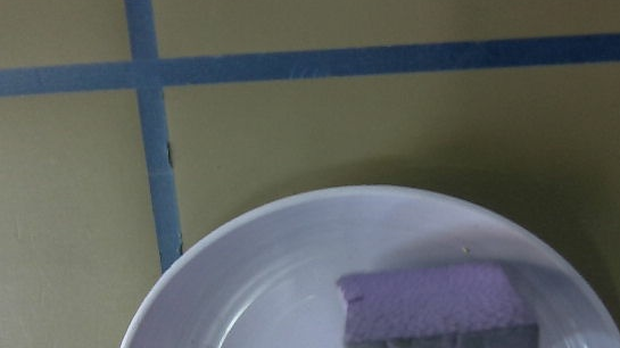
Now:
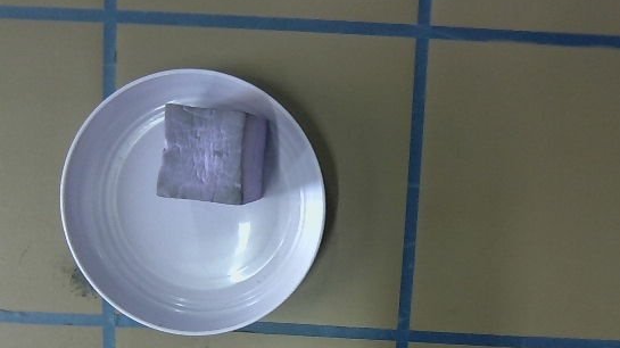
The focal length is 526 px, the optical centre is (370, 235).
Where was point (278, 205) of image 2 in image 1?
out of view
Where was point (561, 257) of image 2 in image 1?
out of view
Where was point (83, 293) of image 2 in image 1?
out of view
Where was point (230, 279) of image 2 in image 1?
out of view
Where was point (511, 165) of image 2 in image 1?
out of view
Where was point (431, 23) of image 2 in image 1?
out of view
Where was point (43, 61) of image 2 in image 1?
[33, 180]
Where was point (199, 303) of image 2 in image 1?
out of view
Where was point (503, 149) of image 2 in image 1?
out of view
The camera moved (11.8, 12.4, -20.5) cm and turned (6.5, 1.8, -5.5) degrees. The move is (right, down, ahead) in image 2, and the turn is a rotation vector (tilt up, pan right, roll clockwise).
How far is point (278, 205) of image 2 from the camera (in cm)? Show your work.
In image 1: out of view, so can't triangulate
Estimated depth ~ 41.5 cm
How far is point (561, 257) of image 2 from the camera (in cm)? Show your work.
In image 1: out of view, so can't triangulate
Estimated depth ~ 41.9 cm
